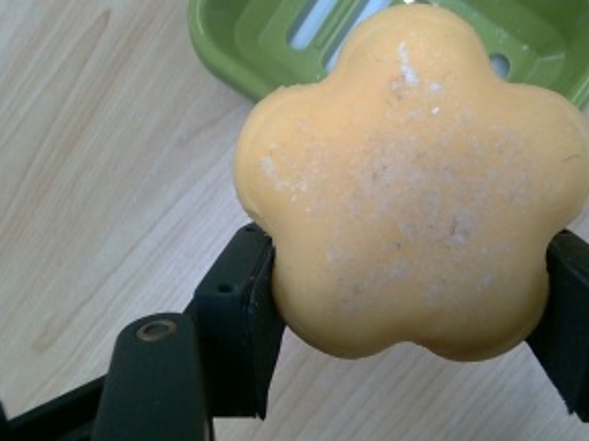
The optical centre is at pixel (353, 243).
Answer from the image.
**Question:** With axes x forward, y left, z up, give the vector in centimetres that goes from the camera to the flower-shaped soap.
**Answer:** [7.6, -1.1, 1.3]

